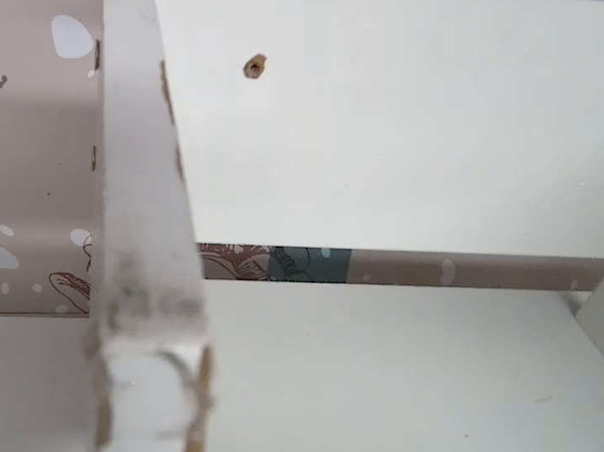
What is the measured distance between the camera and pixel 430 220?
20.0 cm

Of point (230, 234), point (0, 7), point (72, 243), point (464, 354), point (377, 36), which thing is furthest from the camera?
point (72, 243)

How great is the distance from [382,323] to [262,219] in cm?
7.0

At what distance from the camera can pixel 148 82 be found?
0.082 metres

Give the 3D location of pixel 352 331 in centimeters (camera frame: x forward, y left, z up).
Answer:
(21.7, -1.6, -3.6)

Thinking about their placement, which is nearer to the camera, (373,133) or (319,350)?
(373,133)

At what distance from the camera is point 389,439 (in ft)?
0.616

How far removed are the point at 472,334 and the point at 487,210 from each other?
0.053 m

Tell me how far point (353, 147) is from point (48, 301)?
43.2 cm

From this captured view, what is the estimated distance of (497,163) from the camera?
0.637 feet

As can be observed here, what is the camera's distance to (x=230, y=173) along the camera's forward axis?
16.8 cm

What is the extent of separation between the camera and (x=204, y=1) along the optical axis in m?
0.136

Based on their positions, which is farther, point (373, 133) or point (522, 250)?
point (522, 250)

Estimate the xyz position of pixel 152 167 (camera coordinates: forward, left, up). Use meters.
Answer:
(0.066, 0.018, 0.007)

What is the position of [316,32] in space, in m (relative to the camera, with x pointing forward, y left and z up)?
(0.150, -0.002, 0.045)

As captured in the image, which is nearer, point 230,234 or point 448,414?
point 230,234

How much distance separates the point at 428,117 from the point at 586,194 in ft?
0.218

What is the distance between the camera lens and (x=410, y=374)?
0.692ft

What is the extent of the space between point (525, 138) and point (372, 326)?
0.076 m

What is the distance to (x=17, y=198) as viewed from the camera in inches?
17.38

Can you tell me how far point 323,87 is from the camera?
0.160 metres

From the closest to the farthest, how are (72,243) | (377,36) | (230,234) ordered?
1. (377,36)
2. (230,234)
3. (72,243)

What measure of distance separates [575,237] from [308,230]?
94 millimetres
